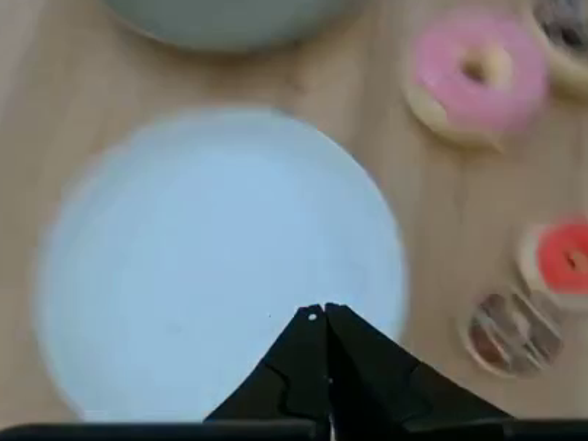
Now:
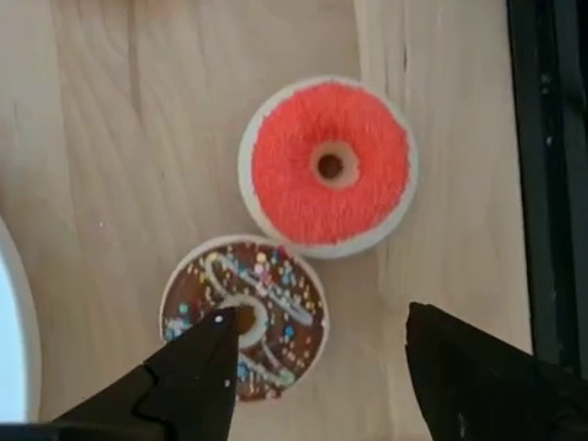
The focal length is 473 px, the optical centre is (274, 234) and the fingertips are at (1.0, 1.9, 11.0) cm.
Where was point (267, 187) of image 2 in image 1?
[543, 262]
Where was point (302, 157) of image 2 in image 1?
[562, 254]
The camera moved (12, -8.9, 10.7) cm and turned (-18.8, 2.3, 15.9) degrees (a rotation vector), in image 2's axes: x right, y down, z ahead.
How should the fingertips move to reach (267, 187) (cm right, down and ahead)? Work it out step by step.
In image 1: (543, 262)
Lens distortion: small
Without the rotation = (543, 262) rotated by (18.8, -2.3, -15.9) degrees = (509, 30)
Disparity in x = 509 - 267 = 242 px
Pixels from centre = 509 - 274 = 235 px
Depth = (focal length · move right - pixels from centre · move ahead) / disparity = (473 · 12 - 235 · 10.7) / 242 = (5676 - 2514.5) / 242 = 3161.5 / 242 = 13.1 cm
Right of the camera = (x - centre x) · depth / focal length = (267 - 274) · 13.1 / 473 = -0.2 cm
Down from the camera = (y - centre y) · depth / focal length = (187 - 234) · 13.1 / 473 = -1.3 cm
From the fingertips = (right, down, depth) - fingertips = (-0.2, -1.3, 13.1) - (1.0, 1.9, 11.0) = (-1.2, -3.2, 2.1) cm
Between the fingers? no
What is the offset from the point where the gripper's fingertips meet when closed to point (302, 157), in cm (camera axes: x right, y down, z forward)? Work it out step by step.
In image 1: (562, 254)
Lens distortion: small
Without the rotation = (562, 254) rotated by (18.8, -2.3, -15.9) degrees = (528, 15)
Disparity in x = 528 - 302 = 226 px
Pixels from centre = 528 - 274 = 254 px
Depth = (focal length · move right - pixels from centre · move ahead) / disparity = (473 · 12 - 254 · 10.7) / 226 = (5676 - 2717.8) / 226 = 2958.2 / 226 = 13.1 cm
Right of the camera = (x - centre x) · depth / focal length = (302 - 274) · 13.1 / 473 = 0.8 cm
Down from the camera = (y - centre y) · depth / focal length = (157 - 234) · 13.1 / 473 = -2.1 cm
From the fingertips = (right, down, depth) - fingertips = (0.8, -2.1, 13.1) - (1.0, 1.9, 11.0) = (-0.2, -4.0, 2.1) cm
Between the fingers? no
